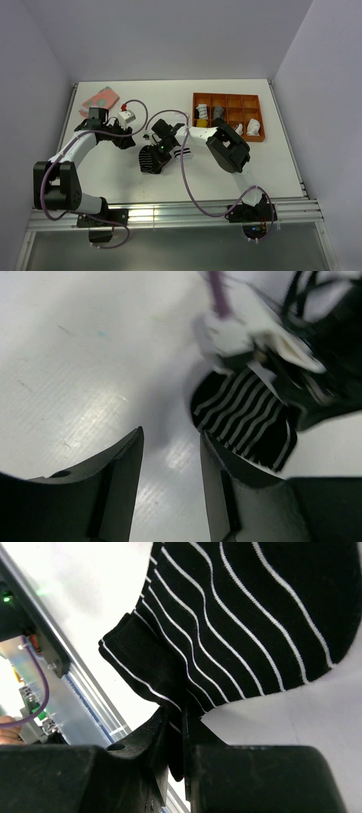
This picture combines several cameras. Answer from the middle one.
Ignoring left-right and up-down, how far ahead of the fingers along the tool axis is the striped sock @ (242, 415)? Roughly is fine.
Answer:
7 cm
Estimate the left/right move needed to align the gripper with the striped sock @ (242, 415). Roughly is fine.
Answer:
right: 7 cm
